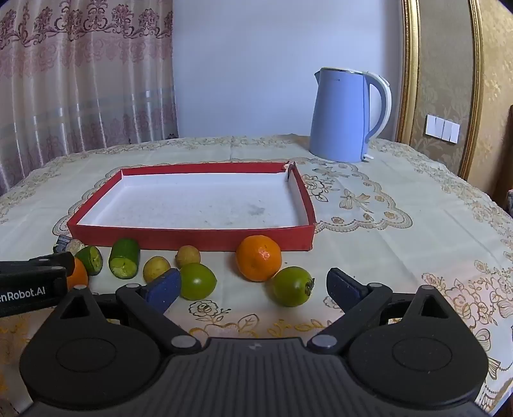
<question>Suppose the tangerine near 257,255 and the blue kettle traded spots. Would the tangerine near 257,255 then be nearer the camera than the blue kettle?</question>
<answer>no</answer>
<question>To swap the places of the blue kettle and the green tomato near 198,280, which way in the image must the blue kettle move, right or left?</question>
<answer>left</answer>
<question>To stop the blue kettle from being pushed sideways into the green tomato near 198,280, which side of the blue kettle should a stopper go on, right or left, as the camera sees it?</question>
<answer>left</answer>
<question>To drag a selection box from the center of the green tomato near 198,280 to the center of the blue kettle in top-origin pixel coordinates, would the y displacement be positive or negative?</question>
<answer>negative</answer>
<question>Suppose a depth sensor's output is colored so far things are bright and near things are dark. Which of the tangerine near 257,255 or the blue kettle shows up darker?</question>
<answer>the tangerine</answer>
